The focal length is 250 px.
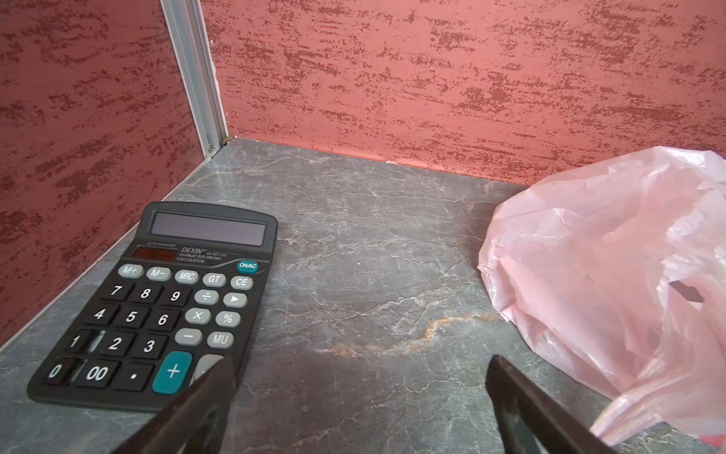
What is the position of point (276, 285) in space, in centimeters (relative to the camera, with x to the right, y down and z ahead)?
(-7.7, 5.2, 23.6)

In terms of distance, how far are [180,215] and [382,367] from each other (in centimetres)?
21.3

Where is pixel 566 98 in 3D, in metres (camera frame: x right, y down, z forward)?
(0.299, -0.172, 0.368)

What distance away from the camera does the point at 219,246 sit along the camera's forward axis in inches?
8.80

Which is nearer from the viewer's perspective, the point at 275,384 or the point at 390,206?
the point at 275,384

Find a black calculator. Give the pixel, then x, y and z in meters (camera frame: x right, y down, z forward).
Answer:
[157,307], at (-0.149, 0.056, 0.187)

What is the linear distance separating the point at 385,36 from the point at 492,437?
41.7cm

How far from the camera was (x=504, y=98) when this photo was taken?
37.6 centimetres

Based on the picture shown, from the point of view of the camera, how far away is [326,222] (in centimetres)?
30.5

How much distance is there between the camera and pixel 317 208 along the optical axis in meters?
0.322

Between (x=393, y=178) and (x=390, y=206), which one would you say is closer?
(x=390, y=206)

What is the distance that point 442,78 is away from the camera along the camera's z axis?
36.9cm

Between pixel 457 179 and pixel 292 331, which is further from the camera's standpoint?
pixel 457 179

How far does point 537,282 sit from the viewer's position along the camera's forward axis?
227 mm

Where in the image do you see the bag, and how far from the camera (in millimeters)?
(613, 275), 185 millimeters

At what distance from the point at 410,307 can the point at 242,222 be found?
0.170 m

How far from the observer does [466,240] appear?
0.311 m

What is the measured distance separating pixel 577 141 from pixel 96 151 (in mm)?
642

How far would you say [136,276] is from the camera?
0.198 metres
